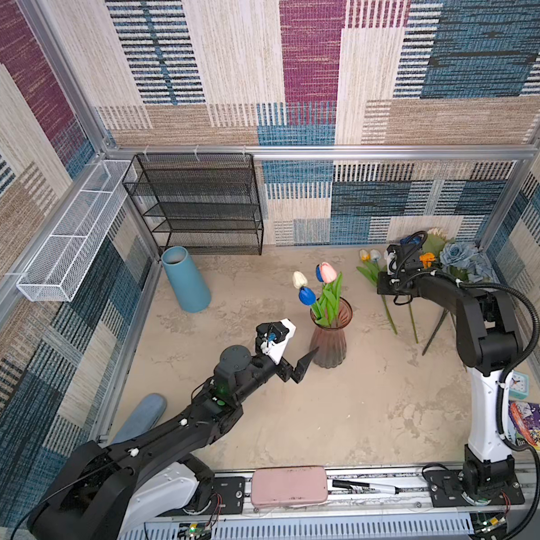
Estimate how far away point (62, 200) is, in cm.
79.5
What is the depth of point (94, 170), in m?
0.881
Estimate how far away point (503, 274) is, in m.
1.175
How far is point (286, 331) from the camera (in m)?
0.666
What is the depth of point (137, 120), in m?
0.903
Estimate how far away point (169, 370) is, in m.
0.943
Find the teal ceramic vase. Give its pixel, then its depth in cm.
(184, 279), 92.0 cm
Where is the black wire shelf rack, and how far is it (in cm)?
(199, 203), 112.5 cm
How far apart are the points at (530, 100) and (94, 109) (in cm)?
113.6
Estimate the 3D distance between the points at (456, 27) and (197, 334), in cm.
101.0
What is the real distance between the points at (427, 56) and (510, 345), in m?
0.680
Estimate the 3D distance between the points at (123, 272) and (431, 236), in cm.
99.8
